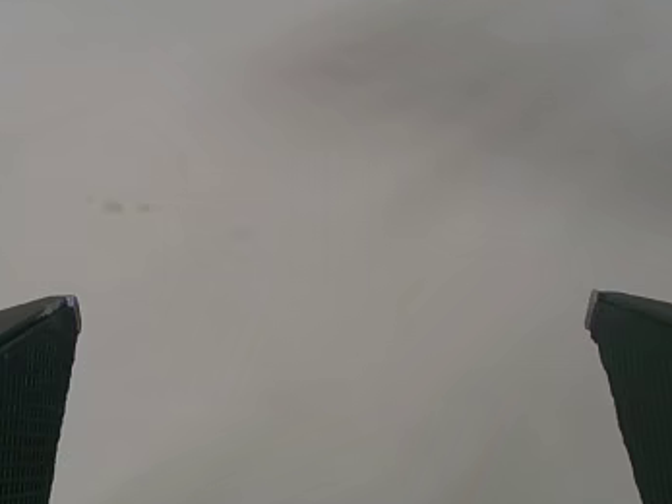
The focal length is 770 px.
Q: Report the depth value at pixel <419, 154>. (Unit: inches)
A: 11.8in
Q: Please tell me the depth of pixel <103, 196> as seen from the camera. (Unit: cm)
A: 25.9cm
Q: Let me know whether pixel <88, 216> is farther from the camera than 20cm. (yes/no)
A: yes
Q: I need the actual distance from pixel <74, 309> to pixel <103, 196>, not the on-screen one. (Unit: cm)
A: 16.7cm
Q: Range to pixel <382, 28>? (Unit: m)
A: 0.388m
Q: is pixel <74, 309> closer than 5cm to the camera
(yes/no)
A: no
